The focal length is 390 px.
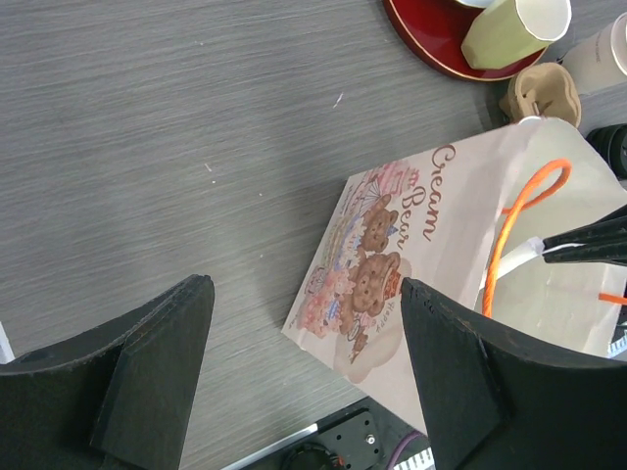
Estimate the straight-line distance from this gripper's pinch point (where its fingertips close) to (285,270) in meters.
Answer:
0.32

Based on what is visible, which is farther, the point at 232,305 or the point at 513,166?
the point at 232,305

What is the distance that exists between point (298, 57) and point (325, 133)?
10.0 centimetres

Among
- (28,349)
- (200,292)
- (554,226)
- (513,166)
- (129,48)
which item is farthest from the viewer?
(129,48)

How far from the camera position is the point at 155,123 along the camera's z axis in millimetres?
426

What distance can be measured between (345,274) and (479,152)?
0.500ft

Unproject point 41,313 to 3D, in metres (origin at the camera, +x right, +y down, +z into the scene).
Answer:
(-0.279, 0.078, 0.389)

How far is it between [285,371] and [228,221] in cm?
19.2

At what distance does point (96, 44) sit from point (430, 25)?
0.42 meters

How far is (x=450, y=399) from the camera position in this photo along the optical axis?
96mm

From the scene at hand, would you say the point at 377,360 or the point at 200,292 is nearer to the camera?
the point at 200,292

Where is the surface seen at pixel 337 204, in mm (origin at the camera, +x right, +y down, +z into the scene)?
(28, -40, 463)

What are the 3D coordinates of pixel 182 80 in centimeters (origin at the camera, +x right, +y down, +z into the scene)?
(-15.0, -17.8, 43.6)

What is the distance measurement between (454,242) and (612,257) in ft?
0.26

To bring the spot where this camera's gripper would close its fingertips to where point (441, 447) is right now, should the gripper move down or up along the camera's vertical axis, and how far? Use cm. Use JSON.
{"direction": "down", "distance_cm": 3.9}

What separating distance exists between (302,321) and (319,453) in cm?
17.7

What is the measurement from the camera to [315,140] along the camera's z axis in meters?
0.48

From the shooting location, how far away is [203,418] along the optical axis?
0.43 metres

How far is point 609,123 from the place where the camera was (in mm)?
632

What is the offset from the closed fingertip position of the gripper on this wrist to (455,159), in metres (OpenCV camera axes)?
(0.098, -0.071, 0.110)

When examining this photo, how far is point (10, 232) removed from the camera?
383 millimetres

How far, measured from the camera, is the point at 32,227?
0.39 m

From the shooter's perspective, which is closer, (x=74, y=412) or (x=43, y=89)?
(x=74, y=412)

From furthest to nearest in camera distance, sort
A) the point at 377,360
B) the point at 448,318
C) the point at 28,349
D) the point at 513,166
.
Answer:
the point at 28,349
the point at 377,360
the point at 513,166
the point at 448,318

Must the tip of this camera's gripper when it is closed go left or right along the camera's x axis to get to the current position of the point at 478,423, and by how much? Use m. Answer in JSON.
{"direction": "right", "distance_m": 0.038}

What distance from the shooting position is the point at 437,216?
0.837 ft

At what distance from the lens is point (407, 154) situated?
0.52 m
